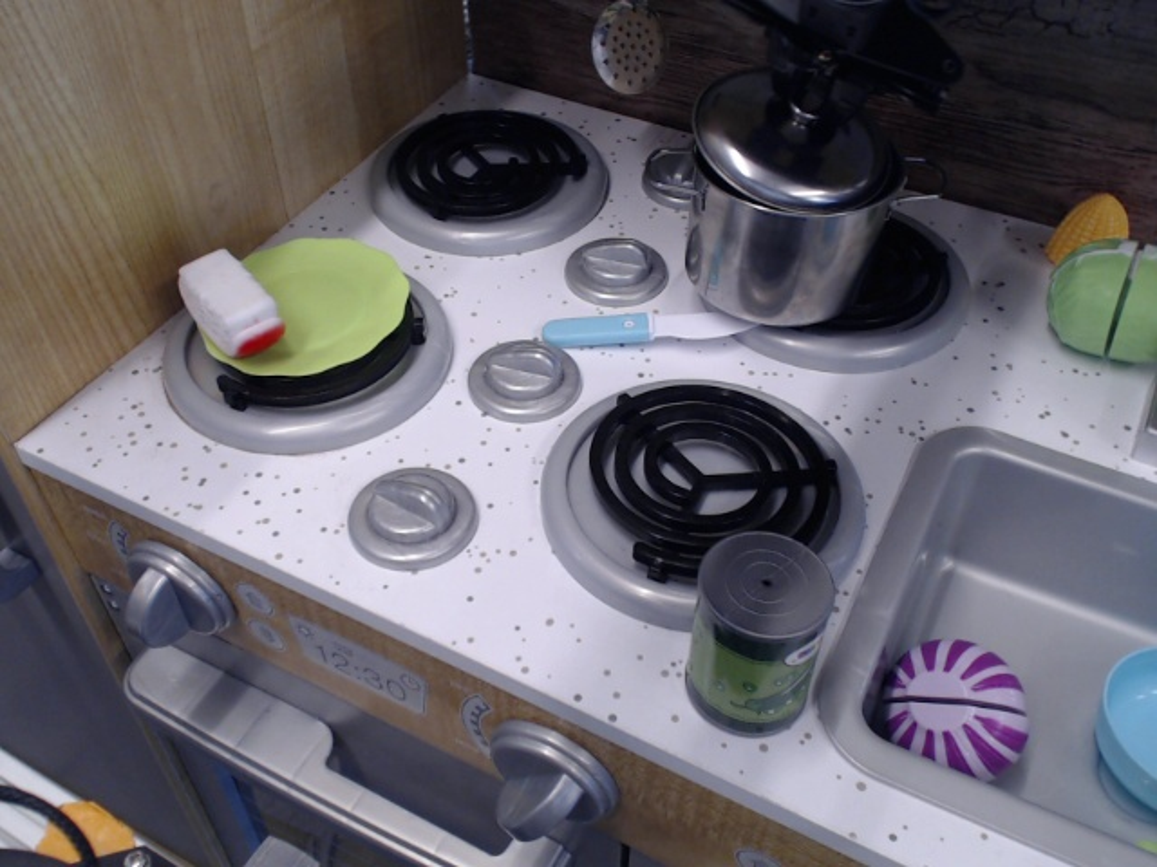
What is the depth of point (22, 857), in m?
0.263
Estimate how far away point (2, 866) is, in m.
0.262
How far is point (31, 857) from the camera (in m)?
0.263
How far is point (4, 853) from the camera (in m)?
0.264
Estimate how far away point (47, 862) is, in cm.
26.2
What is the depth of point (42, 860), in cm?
26.3
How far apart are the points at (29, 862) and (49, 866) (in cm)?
0.5
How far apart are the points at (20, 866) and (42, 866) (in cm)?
0.5
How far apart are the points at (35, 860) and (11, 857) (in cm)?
0.6
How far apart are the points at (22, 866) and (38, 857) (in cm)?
0.4
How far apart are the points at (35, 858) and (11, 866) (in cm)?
0.5
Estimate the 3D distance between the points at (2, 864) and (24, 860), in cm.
0.5
